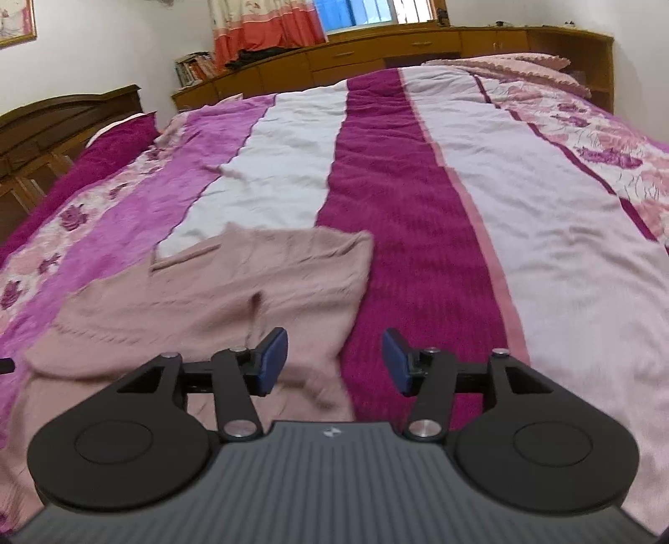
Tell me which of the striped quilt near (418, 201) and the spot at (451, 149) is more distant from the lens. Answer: the spot at (451, 149)
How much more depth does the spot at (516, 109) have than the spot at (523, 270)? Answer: 378 millimetres
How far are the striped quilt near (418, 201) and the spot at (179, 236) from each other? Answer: 412 millimetres
